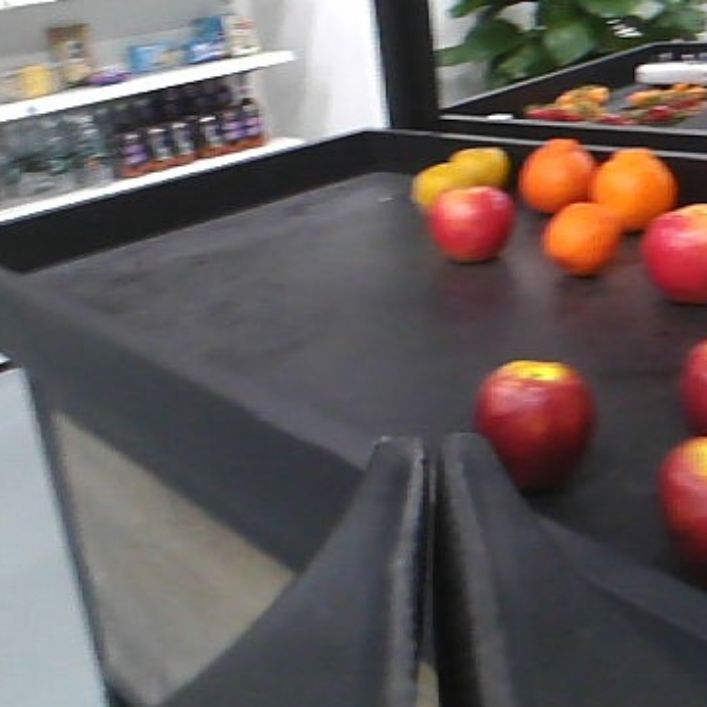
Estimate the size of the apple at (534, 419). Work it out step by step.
Physical size ≈ 8.3 cm
Opposite edges: (534, 361), (534, 490)
Apparent size = 490 - 361 = 129 px
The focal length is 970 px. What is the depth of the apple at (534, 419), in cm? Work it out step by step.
Depth = focal length · physical size / apparent size = 970 · 8.3 / 129 = 62.4 cm
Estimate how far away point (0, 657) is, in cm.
158.1
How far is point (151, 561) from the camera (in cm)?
108.8
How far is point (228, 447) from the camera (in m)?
0.688
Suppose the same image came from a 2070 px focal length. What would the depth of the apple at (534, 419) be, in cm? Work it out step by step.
Depth = focal length · physical size / apparent size = 2070 · 8.3 / 129 = 133.2 cm
